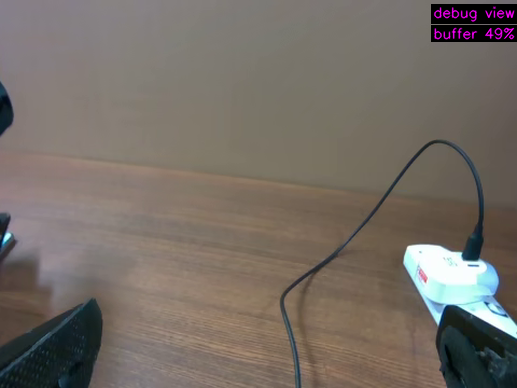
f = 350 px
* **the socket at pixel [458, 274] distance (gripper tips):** 0.297 m
